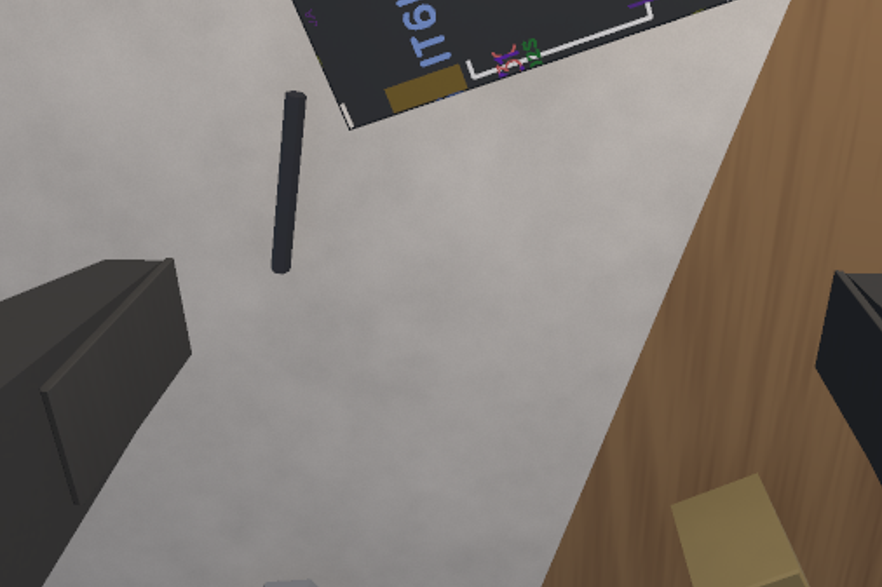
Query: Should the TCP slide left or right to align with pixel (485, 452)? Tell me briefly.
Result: Pixel (485, 452) lies to the gripper's left.
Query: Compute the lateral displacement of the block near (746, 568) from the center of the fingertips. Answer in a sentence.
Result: For the fingers to line up with the block near (746, 568), the hand should shift 95 millimetres to the right.
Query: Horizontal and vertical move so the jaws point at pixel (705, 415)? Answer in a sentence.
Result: To point right at pixel (705, 415), I need to shift 83 millimetres to the right and 167 millimetres down.
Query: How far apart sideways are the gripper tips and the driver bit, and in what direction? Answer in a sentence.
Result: Taken left-right from the claw, the driver bit is located 86 millimetres to the left.
